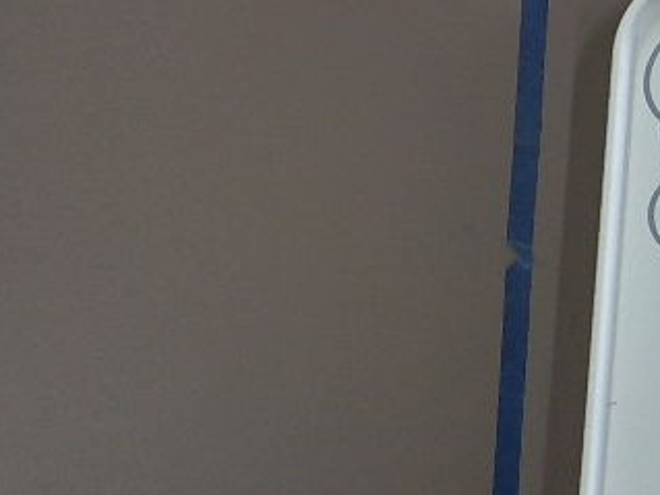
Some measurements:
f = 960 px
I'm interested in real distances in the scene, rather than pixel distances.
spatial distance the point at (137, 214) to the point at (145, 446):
9.0 centimetres
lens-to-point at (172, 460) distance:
38.5 centimetres
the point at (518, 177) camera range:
36.2 centimetres
